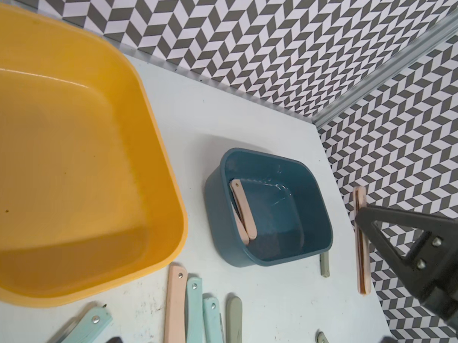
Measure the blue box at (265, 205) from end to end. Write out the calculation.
Physical size ~ 18.5 cm
Opposite edges: (253, 151), (279, 263)
Size in the image = sqrt((279 - 253)**2 + (263 - 151)**2) = 115 px
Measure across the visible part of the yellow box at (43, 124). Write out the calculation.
Physical size ~ 24.3 cm
Opposite edges: (14, 7), (86, 296)
Size in the image = sqrt((86 - 14)**2 + (296 - 7)**2) = 298 px
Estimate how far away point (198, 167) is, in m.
0.40
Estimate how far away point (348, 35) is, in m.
0.53
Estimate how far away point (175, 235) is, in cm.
26.8
